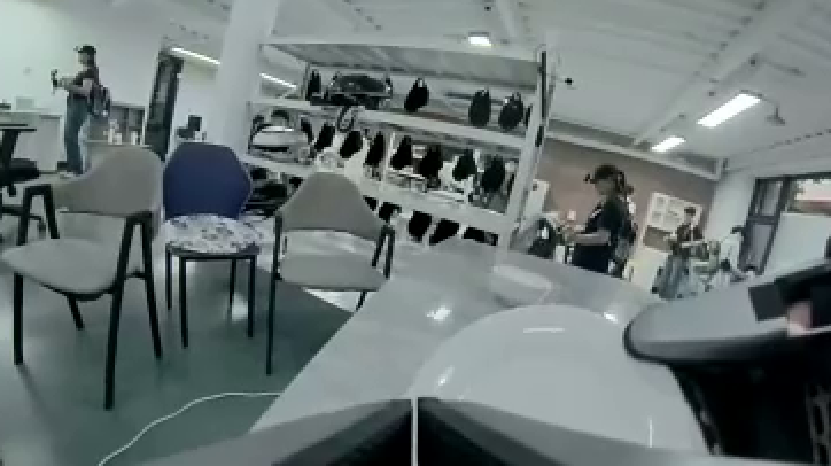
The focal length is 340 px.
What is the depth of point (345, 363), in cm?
30.4
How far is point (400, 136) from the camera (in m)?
2.470
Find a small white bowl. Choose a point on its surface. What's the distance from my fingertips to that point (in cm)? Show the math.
Where the fingertips would meet: pixel (434, 394), depth ≈ 11.0 cm
Small white bowl: pixel (517, 288), depth ≈ 53.6 cm
Forward = object depth - fingertip depth = 53.6 - 11.0 = 42.6 cm
Right of the fingertips ≈ 16.2 cm
Down from the fingertips ≈ 3.1 cm
Straight-line distance = sqrt(forward^2 + right^2 + down^2) = sqrt(42.6^2 + 16.2^2 + 3.1^2) = 45.7 cm
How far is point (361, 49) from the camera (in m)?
1.985
